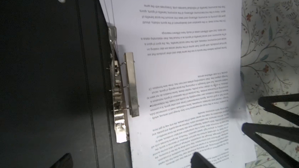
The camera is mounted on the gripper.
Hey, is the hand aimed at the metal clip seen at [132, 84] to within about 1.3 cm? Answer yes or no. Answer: no
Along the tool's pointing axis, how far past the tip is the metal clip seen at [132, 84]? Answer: about 8.0 cm
